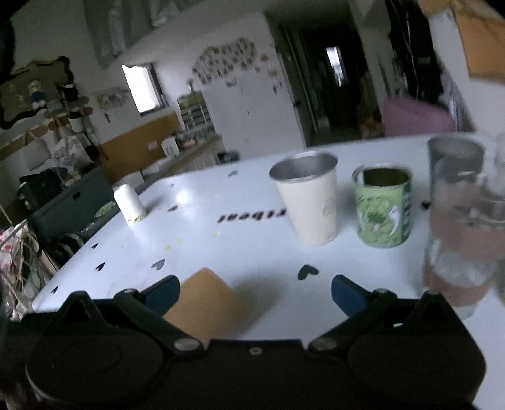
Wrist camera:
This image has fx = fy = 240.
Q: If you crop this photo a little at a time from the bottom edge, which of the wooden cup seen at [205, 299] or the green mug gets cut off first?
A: The wooden cup
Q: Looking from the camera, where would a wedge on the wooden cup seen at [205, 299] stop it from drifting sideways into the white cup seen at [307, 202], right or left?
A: Right
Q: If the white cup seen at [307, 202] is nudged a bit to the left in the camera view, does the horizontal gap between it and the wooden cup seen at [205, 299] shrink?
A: Yes
